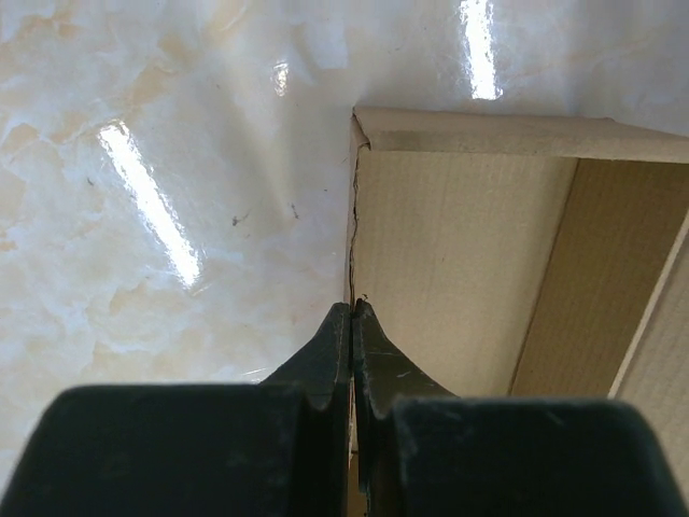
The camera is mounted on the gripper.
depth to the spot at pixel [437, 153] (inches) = 6
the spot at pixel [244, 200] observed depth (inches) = 6
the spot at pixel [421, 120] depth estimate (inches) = 5
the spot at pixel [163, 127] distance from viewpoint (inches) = 6
